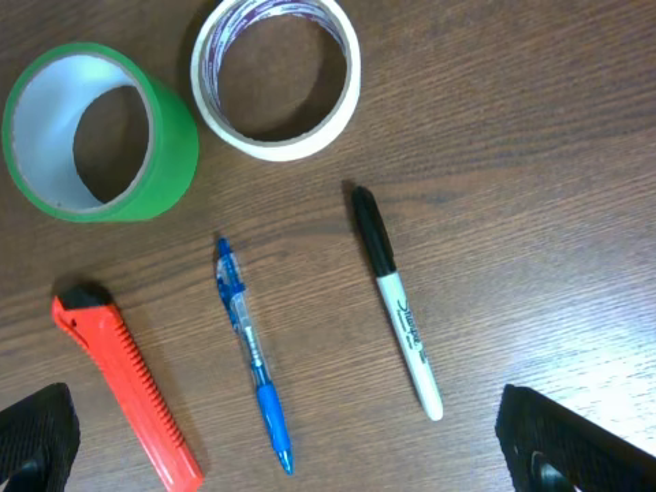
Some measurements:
required lateral move for the pen near (369, 223)	Right.
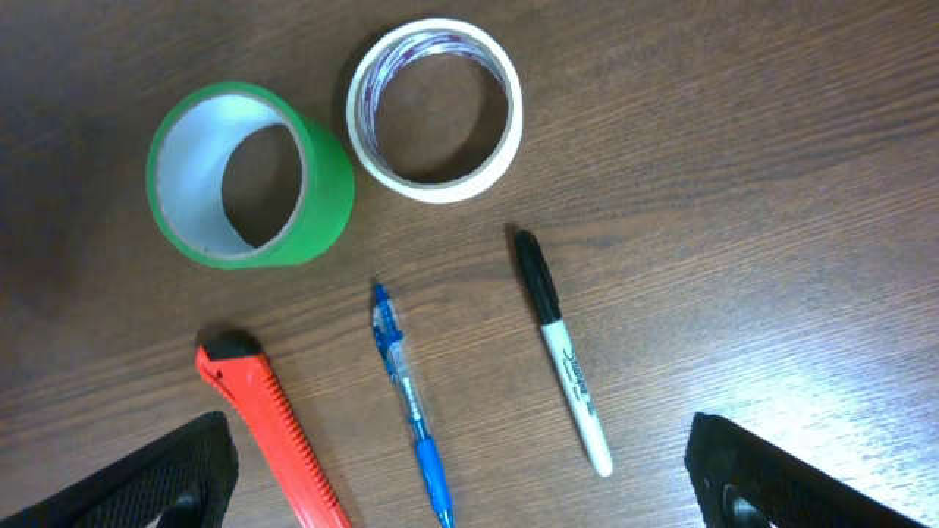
required lateral move for the pen near (533, 264)	Right.
